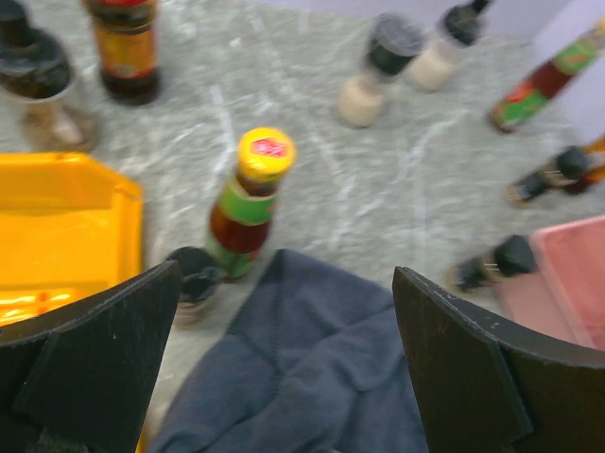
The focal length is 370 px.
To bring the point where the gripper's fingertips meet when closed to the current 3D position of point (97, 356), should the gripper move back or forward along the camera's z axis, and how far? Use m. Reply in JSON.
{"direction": "back", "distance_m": 0.059}

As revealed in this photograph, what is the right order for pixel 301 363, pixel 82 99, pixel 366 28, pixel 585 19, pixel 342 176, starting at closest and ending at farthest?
pixel 301 363 → pixel 82 99 → pixel 342 176 → pixel 366 28 → pixel 585 19

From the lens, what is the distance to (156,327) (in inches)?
4.95

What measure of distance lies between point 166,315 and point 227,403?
0.665ft

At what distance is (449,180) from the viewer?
1.698 feet

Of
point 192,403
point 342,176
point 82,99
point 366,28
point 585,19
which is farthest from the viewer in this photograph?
point 585,19

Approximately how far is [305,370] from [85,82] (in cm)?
38.8

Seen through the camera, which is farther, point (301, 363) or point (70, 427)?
point (301, 363)

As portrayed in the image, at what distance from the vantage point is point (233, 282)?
1.206 feet

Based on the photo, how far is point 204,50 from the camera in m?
0.482

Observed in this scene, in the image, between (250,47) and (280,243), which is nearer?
(280,243)

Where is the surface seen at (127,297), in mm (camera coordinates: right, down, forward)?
(-50, 20, 105)

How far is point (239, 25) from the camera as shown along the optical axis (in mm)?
519

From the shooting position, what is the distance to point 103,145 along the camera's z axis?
386mm

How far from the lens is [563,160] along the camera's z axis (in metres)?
0.456

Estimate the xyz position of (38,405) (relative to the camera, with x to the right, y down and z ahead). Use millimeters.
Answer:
(-51, 34, 71)

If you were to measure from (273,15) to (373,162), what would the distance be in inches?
10.90

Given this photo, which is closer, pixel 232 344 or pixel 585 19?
pixel 232 344

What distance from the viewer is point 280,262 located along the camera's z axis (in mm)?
382

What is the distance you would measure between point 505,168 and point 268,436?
509 mm

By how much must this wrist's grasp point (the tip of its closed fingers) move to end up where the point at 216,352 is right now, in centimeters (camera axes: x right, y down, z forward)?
(-6.7, 9.0, 17.1)

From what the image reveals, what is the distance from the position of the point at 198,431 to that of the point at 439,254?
1.084ft

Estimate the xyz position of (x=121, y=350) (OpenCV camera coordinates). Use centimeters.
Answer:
(-5.0, 3.4, 10.2)

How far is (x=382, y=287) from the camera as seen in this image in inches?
15.90

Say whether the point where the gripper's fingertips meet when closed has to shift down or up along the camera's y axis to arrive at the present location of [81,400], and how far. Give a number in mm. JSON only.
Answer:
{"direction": "down", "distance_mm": 22}

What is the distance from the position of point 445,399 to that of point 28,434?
93mm

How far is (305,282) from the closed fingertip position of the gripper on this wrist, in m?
0.234
